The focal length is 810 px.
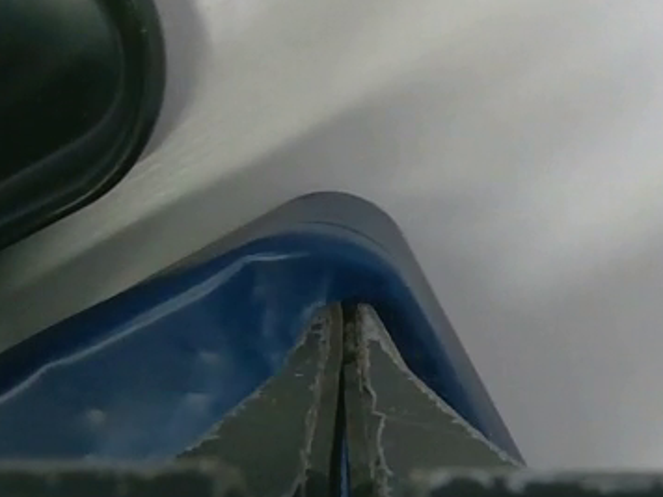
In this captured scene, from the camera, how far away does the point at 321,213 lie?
19.7 centimetres

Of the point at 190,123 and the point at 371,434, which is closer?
the point at 371,434

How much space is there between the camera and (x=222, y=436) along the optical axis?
0.087 metres

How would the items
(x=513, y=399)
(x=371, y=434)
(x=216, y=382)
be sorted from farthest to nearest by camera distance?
1. (x=513, y=399)
2. (x=216, y=382)
3. (x=371, y=434)

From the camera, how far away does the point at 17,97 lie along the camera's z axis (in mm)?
209

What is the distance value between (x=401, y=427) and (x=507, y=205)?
0.426 feet

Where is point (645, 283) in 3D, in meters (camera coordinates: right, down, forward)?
(0.082, 0.009, 0.209)

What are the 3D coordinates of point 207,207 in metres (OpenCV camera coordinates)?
(-0.032, -0.011, 0.213)

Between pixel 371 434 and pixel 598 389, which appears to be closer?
pixel 371 434

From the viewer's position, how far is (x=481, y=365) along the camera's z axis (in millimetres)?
216

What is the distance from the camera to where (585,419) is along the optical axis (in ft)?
0.713

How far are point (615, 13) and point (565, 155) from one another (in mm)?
37

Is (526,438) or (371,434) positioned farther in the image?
(526,438)

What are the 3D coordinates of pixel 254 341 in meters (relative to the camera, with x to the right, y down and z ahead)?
(-0.018, 0.022, 0.192)

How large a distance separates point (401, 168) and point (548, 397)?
74 mm

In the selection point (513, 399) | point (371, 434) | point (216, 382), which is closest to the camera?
point (371, 434)

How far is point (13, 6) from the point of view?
20.5cm

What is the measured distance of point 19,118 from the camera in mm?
210

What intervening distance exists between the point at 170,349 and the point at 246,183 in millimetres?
47

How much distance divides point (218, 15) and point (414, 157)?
61 mm

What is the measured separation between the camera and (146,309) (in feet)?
0.611

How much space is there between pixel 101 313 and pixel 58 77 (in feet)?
0.210

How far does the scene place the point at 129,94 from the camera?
20.3 cm
